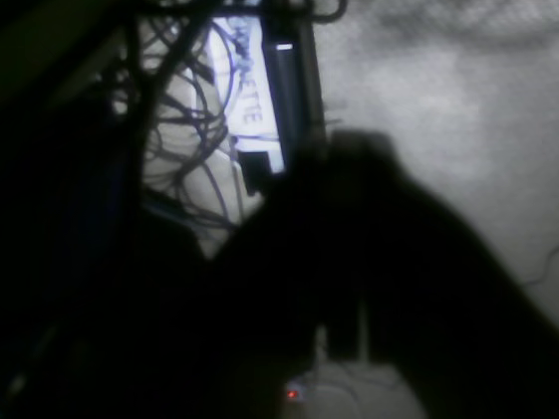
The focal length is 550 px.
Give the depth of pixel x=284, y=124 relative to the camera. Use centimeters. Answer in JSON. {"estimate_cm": 63.9}
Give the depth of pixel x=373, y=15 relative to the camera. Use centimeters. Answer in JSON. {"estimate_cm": 57.3}
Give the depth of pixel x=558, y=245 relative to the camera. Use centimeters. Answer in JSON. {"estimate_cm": 70.9}
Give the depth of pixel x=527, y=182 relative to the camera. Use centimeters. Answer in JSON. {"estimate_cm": 65.9}
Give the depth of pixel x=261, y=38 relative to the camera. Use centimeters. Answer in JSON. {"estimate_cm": 57.8}
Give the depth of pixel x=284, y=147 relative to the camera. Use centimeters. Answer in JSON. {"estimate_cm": 65.7}
